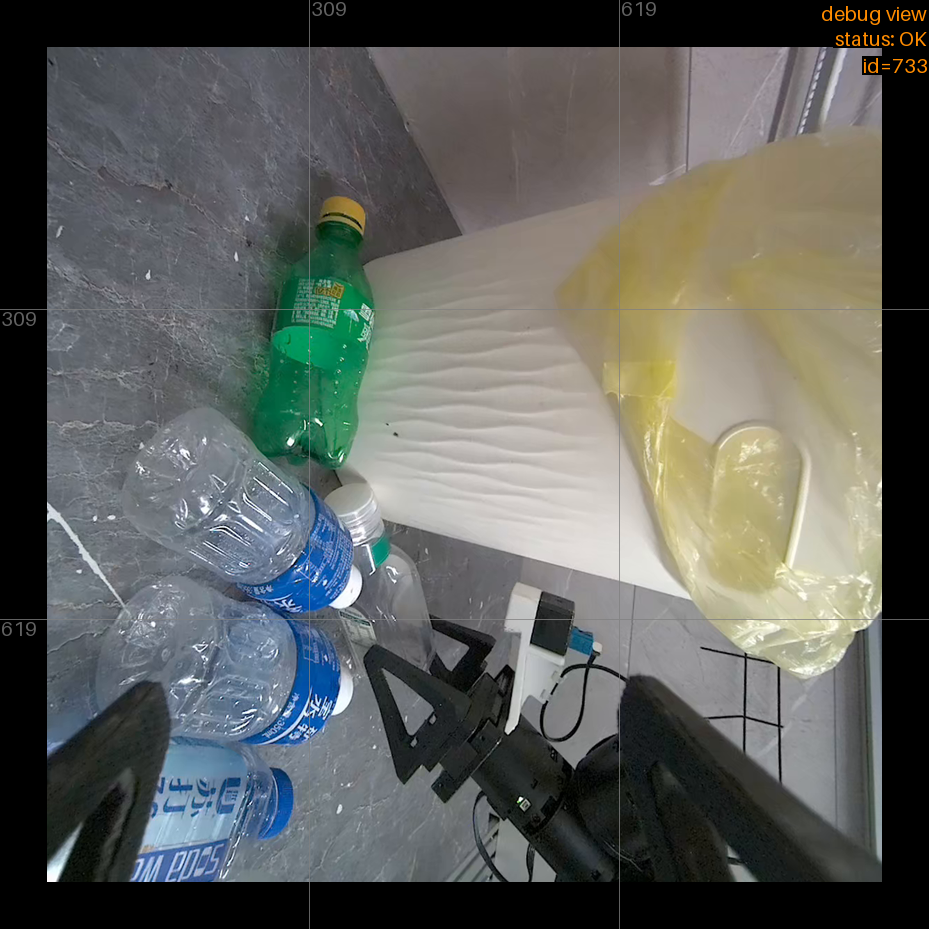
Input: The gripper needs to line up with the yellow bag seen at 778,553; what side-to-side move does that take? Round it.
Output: The left/right gap between the gripper fingers and the yellow bag seen at 778,553 measures 16 cm right.
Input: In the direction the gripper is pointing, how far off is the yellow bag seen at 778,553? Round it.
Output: Measured along the approach axis, the fingertips are short of the yellow bag seen at 778,553 by 9 cm.
